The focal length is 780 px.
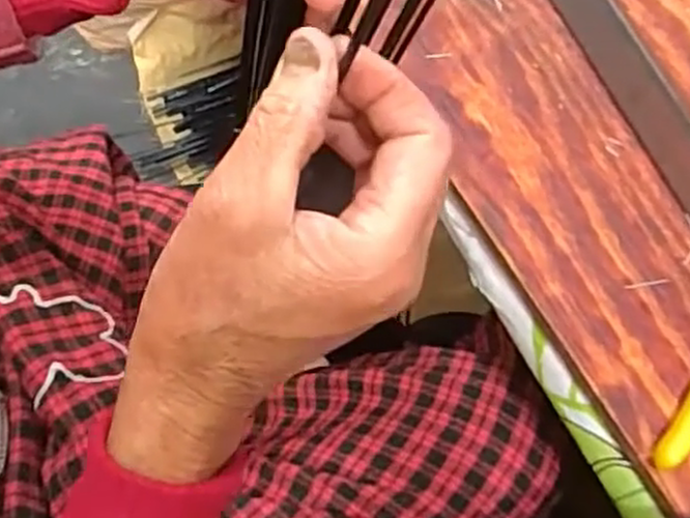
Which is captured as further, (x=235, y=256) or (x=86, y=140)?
(x=86, y=140)

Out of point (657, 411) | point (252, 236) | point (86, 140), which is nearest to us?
point (252, 236)

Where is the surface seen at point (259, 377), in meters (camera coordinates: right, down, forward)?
(-0.026, 0.035, 0.236)

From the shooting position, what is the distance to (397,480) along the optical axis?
1.440 feet

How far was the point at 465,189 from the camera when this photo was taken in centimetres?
38.9

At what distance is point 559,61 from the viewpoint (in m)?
0.414

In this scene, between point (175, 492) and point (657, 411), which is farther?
point (657, 411)

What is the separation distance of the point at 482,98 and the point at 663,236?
0.371ft

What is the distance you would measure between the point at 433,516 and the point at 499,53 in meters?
0.251

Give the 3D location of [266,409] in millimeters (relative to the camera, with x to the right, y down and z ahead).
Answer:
(-52, 98, 526)

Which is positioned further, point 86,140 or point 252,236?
point 86,140

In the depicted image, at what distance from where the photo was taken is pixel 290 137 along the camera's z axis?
0.745 feet

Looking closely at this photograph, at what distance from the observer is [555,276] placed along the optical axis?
0.380 metres

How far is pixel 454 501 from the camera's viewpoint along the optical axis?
0.436 m

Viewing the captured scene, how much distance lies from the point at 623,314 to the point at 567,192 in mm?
65

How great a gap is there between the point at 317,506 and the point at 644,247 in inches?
8.58

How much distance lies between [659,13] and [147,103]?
948mm

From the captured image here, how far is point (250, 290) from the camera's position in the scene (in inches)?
8.76

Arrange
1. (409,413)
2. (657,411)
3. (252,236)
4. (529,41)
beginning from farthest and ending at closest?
(409,413) > (529,41) > (657,411) > (252,236)

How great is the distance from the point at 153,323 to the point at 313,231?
0.055 meters

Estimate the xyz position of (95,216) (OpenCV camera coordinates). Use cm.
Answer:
(-16.5, -2.9, 51.1)

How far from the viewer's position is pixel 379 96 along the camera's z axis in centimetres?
23.6

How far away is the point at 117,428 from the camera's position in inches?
9.36
